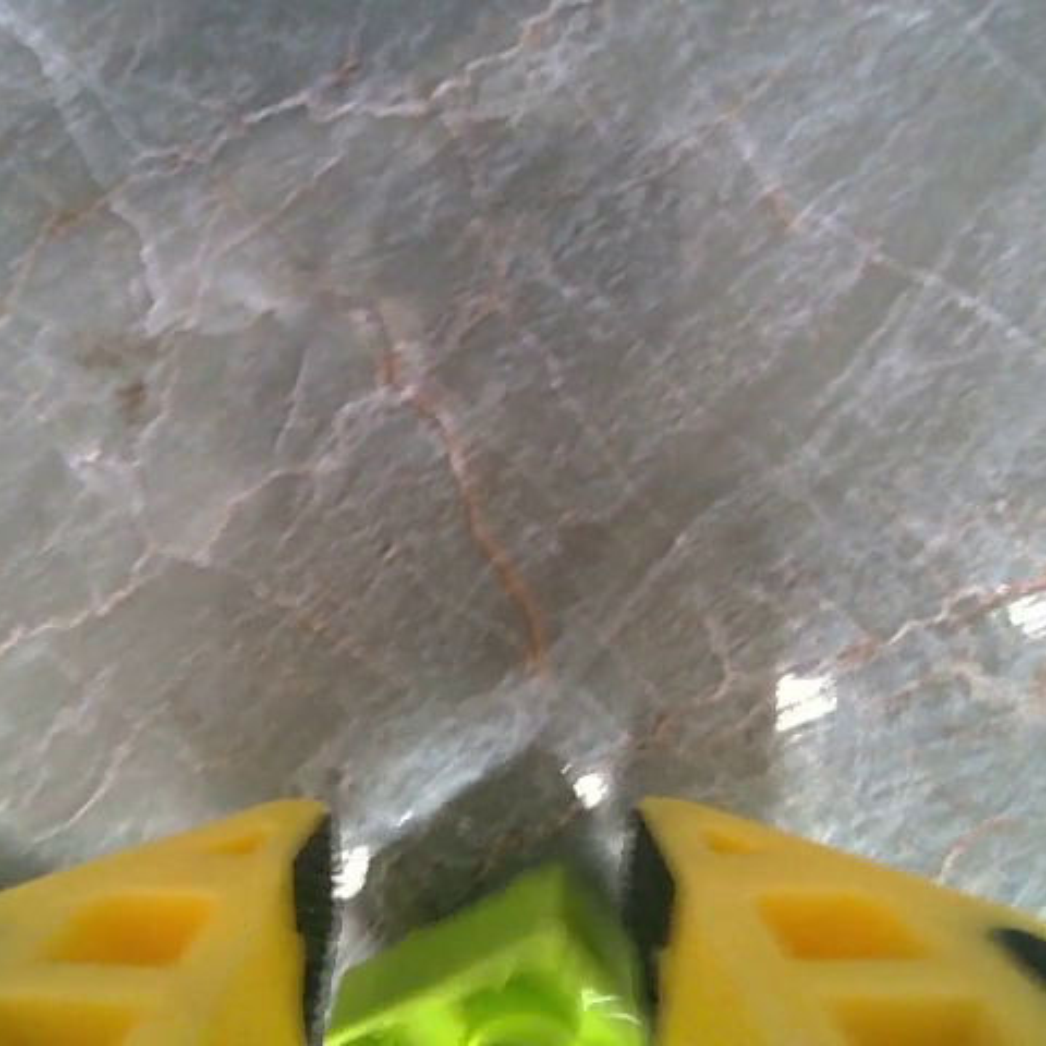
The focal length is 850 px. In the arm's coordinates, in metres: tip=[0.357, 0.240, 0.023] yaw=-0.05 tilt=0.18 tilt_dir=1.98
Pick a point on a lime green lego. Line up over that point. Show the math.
Lime green lego: at (484, 968)
Where the gripper would land: (486, 808)
Error right in the image ≈ 0.001 m
Error up in the image ≈ -0.008 m
Image right, in the arm's axes = (cos(yaw), sin(yaw)) = (cos(-0.05), sin(-0.05)) = (0.999, -0.050)
Image up, in the arm's axes = (-sin(yaw), cos(yaw)) = (0.050, 0.999)
Move = error right * image right + error up * image up = 0.001 * (0.999, -0.050) + (-0.008) * (0.050, 0.999) = (0.001, -0.008) m
Goal = tip + move = (0.357, 0.240) + (0.001, -0.008) = (0.358, 0.232) m
Distance to move = sqrt(0.001^2 + (-0.008)^2) = 0.008 m
Already lined up (within 0.02 m)? 0.008 < 0.02, so yes
